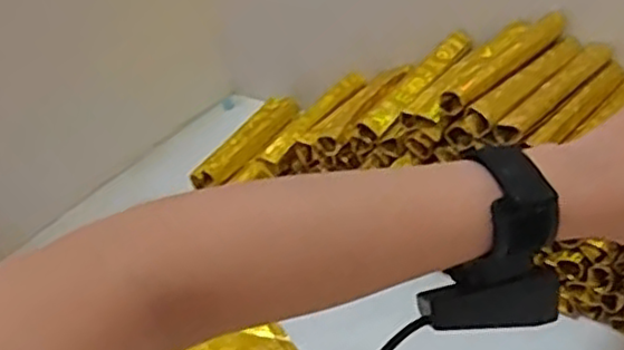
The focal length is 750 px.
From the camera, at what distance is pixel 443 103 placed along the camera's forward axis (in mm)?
498

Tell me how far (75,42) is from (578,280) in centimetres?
35.5

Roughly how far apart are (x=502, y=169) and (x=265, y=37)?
29.8cm

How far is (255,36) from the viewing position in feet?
1.920

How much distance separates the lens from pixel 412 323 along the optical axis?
375 mm

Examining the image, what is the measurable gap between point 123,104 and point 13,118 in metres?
0.074

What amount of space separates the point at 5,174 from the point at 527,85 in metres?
0.359

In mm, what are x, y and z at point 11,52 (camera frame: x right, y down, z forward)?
(-171, -69, 480)

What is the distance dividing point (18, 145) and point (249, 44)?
0.174 metres

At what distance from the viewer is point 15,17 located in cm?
46.0

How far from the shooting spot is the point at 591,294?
477mm

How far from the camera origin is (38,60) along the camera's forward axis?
496 mm

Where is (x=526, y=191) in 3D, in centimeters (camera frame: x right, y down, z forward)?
(9.6, 0.7, 32.5)

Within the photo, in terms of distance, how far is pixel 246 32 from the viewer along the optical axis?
0.579 metres

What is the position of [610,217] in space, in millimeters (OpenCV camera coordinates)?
(148, 21, 353)

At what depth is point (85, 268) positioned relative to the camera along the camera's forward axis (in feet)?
0.904

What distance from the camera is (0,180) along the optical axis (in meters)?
0.549
